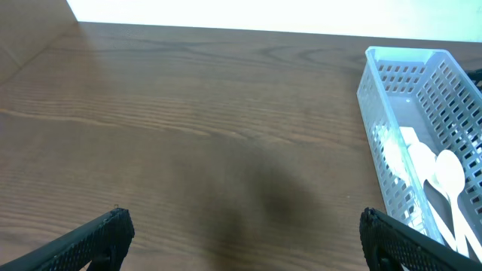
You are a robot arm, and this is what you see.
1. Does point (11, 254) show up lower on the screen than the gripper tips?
yes
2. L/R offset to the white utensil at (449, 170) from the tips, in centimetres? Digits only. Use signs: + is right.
27.7
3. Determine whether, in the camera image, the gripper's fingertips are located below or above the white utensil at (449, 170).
below
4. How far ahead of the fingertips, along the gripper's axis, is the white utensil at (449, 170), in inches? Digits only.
8.1
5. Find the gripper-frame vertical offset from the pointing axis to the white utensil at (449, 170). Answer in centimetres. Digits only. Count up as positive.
-11.5
